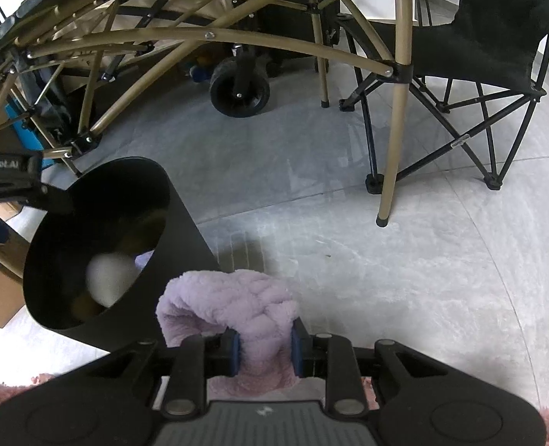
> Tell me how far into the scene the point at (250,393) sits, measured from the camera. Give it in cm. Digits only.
11.3
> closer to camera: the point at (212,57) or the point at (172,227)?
point at (172,227)
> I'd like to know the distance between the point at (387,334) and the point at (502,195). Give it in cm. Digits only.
46.1
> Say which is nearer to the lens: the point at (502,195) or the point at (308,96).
point at (502,195)
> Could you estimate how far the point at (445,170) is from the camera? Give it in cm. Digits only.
59.2
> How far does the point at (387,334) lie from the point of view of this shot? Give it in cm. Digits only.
41.1
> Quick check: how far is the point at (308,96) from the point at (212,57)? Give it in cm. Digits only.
56.1
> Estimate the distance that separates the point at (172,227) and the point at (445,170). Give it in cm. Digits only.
62.0
